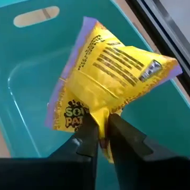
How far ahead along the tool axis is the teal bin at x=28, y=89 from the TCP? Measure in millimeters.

93 mm

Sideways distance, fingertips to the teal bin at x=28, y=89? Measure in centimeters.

left 8.3 cm

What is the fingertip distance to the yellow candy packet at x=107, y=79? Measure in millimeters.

31 mm

